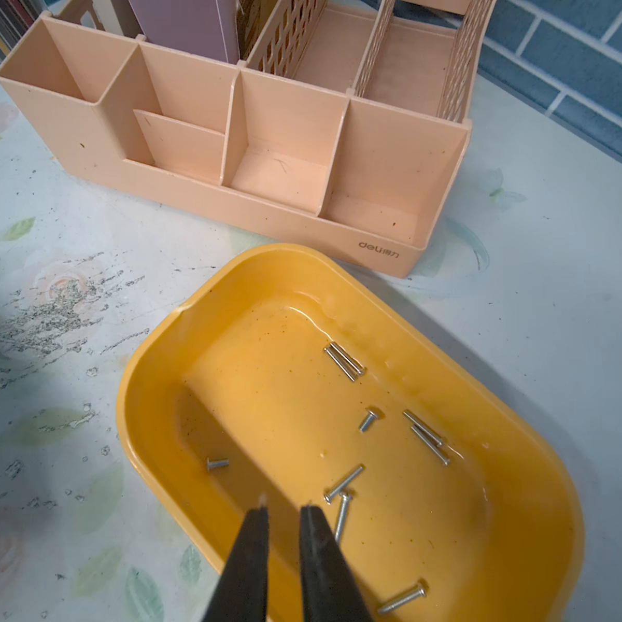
Robot self-check: advance 6 centimetres in gripper direction; still short of the storage box at <526, 473>?
Yep.
Check whether the storage box at <526, 473> lies right of the TCP.
Yep.
